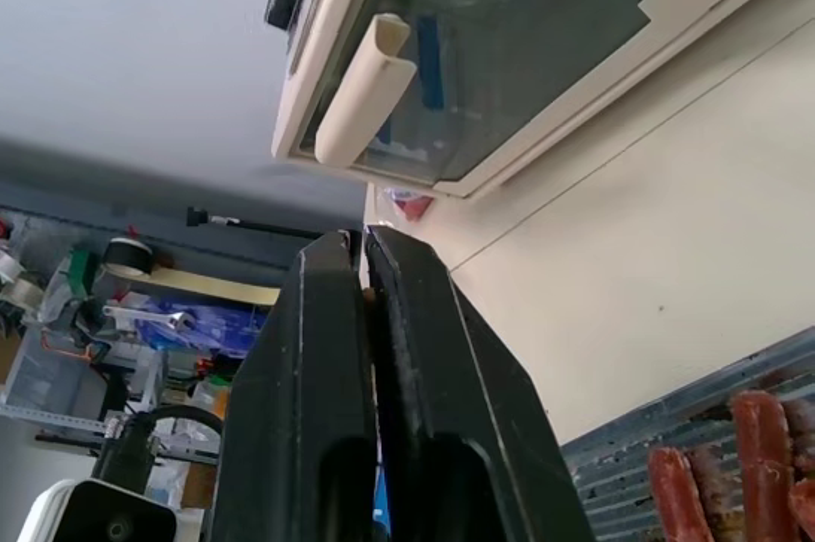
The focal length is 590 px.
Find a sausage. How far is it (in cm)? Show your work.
Position in the image: (672, 512)
Endpoints: (658, 514), (698, 498)
Span in the image = √((698 − 658)² + (514 − 498)²) = 43 px
Actual span ≈ 1.7 cm
Distance from the camera = focal length × actual span / span in the image = 590 × 1.7 / 43 = 23.3 cm
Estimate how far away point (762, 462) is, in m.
0.206
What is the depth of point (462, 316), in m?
0.070
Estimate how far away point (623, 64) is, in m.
0.297
